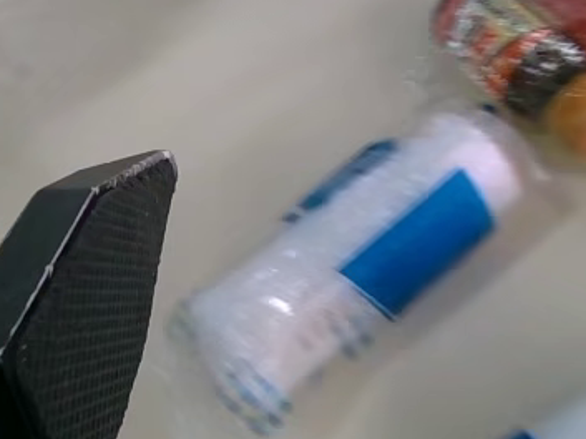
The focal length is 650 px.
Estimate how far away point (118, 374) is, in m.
0.075
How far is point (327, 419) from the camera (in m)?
0.153
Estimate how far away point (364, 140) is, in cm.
19.4
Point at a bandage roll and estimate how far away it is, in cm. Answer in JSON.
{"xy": [366, 263], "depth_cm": 17.1}
